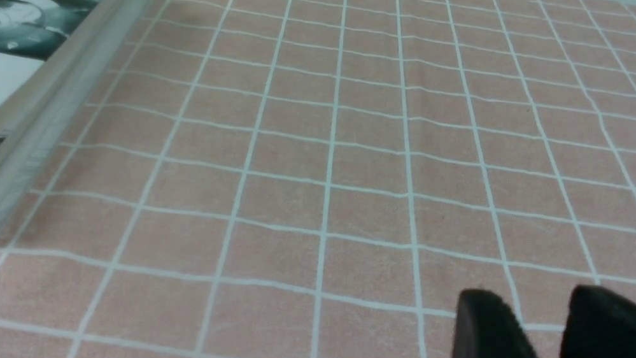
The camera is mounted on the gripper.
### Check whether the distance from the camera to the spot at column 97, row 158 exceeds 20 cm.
Yep

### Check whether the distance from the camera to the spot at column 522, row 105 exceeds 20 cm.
Yep

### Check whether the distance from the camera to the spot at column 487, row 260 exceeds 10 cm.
Yep

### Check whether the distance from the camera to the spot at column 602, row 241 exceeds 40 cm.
Nope

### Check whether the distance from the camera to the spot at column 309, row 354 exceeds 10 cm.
Yep

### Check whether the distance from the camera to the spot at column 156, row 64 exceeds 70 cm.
Nope

